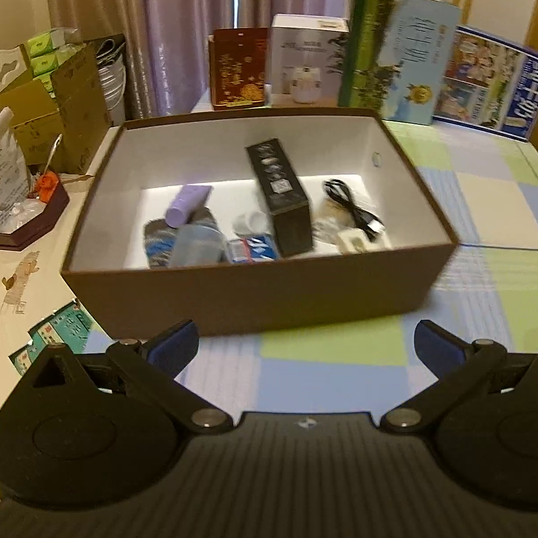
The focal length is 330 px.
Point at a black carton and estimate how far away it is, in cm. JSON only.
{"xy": [287, 201], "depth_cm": 33.2}
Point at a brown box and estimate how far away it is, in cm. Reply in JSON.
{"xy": [76, 114], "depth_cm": 86.4}
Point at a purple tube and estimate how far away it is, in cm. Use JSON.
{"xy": [193, 197], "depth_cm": 39.9}
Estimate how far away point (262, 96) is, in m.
0.610
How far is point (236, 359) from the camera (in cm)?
29.8
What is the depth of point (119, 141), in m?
0.347
